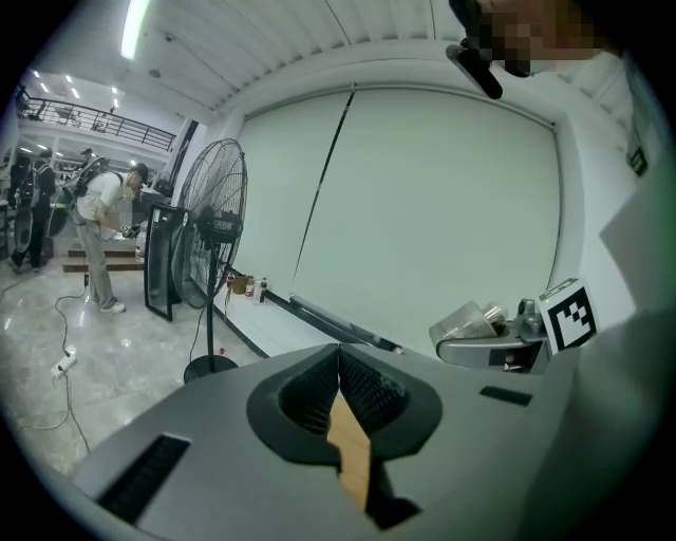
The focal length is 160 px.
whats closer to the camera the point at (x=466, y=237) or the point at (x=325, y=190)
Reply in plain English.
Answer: Of the point at (x=325, y=190) and the point at (x=466, y=237), the one nearer the lens is the point at (x=466, y=237).
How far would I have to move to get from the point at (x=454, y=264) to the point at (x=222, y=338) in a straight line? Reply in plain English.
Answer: The point at (x=454, y=264) and the point at (x=222, y=338) are 77 inches apart.
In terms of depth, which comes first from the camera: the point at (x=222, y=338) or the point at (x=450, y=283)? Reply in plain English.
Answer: Of the point at (x=450, y=283) and the point at (x=222, y=338), the one nearer the lens is the point at (x=450, y=283).
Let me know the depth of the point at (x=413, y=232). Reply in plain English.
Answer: The z-distance from the camera to the point at (x=413, y=232) is 36 inches.
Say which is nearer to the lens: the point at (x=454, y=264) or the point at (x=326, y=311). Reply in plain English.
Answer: Measured from the camera, the closer of the point at (x=454, y=264) and the point at (x=326, y=311) is the point at (x=454, y=264).
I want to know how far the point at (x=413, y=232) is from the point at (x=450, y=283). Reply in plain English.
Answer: The Euclidean distance from the point at (x=413, y=232) to the point at (x=450, y=283) measures 15 inches.
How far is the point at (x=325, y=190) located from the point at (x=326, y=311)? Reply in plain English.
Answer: The vector from the point at (x=325, y=190) to the point at (x=326, y=311) has a length of 36 inches.
